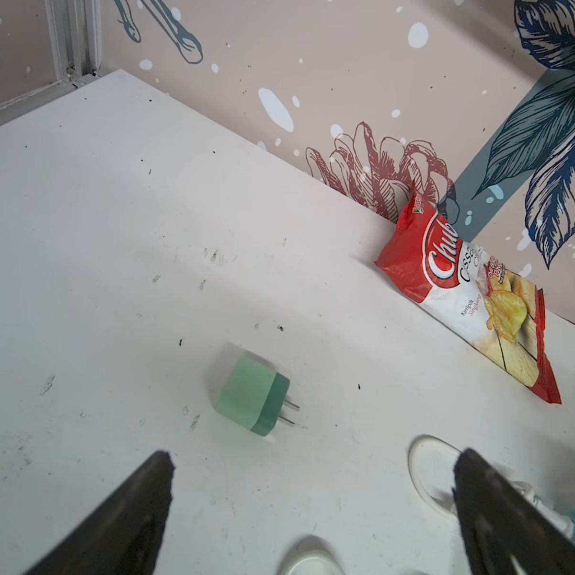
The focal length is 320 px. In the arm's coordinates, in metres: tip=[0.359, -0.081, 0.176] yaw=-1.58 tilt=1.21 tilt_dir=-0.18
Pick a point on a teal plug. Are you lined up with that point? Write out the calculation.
Teal plug: at (251, 402)
Going straight down, the gripper lands at: (201, 529)
Error right in the picture ≈ 0.016 m
Error up in the picture ≈ 0.070 m
Picture right, in the arm's axes = (cos(yaw), sin(yaw)) = (cos(-1.58), sin(-1.58)) = (-0.009, -1.000)
Picture up, in the arm's axes = (-sin(yaw), cos(yaw)) = (1.000, -0.009)
Move = error right × picture right + error up × picture up = 0.016 × (-0.009, -1.000) + 0.070 × (1.000, -0.009) = (0.070, -0.017) m
New position = tip + move = (0.359, -0.081) + (0.070, -0.017) = (0.429, -0.098) m
Length of the move = √(0.070² + (-0.017)²) = 0.072 m
Lined up (within 0.02 m)? 0.072 ≥ 0.02, so no
